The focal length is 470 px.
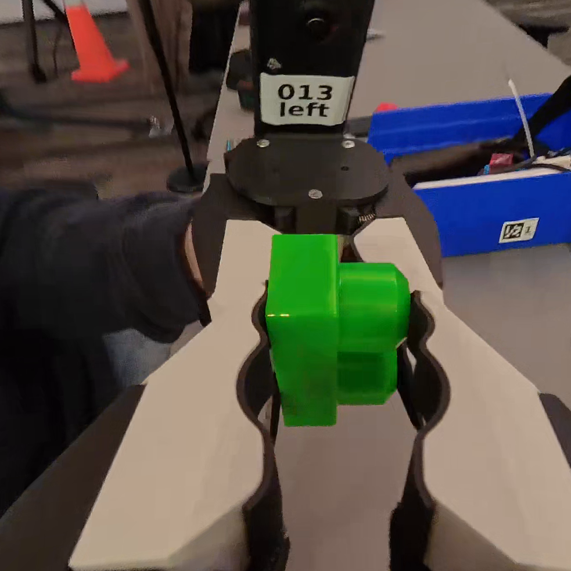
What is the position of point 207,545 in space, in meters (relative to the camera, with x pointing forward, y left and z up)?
(0.063, 0.011, -0.037)

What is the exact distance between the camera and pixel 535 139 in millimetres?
649

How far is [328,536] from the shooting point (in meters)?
0.328

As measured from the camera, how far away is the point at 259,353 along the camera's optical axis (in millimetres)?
103

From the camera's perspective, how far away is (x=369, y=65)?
113.2 cm

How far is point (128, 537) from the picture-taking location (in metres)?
0.065

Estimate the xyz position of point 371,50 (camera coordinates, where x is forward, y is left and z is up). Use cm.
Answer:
(122.1, -22.3, 57.2)

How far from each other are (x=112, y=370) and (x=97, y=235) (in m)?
0.192

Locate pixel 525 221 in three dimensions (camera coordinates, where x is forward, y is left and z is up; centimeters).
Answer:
(51.6, -27.5, 7.0)

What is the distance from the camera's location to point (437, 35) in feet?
4.105

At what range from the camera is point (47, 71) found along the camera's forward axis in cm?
380.9

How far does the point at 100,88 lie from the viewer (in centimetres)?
348.6

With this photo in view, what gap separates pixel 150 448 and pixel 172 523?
1.6cm

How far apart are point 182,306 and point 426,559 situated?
0.965ft

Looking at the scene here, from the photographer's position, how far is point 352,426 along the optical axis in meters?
0.398
